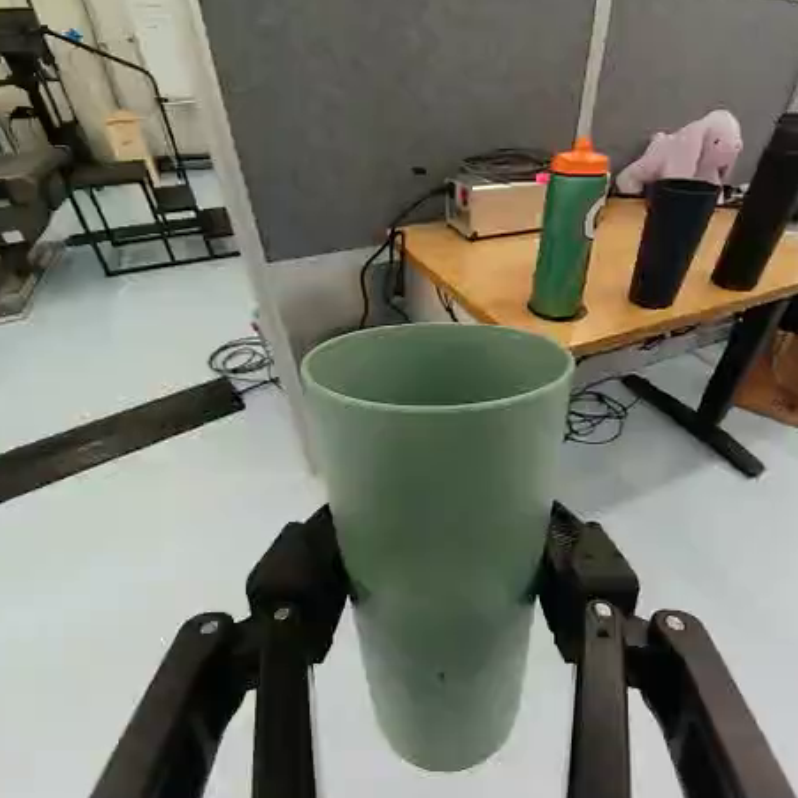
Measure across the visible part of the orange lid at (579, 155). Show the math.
Real size: about 6.0 cm
Opposite edges: (554, 155), (606, 155)
Size in the image = 606 - 554 = 52 px
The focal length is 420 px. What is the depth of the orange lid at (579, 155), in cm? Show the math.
Depth = focal length * real size / size in the image = 420 * 6.0 / 52 = 48.5 cm
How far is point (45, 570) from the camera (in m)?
1.015
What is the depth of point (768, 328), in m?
1.113
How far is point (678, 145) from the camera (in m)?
0.989
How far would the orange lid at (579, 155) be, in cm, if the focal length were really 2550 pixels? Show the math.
Depth = focal length * real size / size in the image = 2550 * 6.0 / 52 = 294.2 cm
